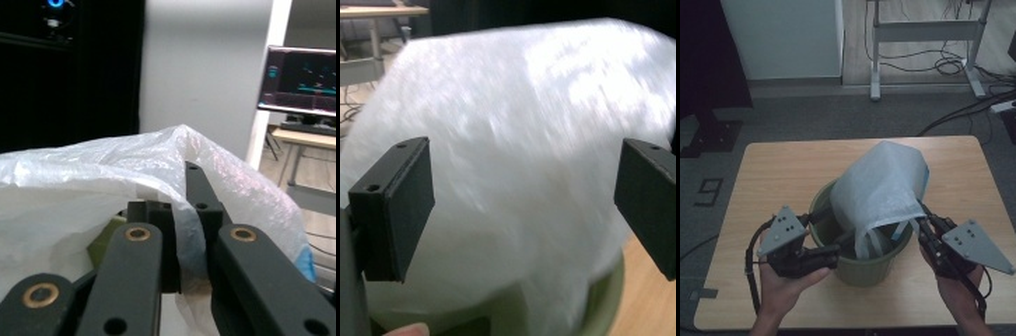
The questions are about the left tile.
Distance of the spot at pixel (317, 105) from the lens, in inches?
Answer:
68.3
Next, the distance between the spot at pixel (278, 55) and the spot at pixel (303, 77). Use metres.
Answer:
0.185
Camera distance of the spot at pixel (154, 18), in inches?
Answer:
73.4
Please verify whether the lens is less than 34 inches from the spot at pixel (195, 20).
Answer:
nope
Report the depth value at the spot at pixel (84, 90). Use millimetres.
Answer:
1590
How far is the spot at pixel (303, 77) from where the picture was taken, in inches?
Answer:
67.8
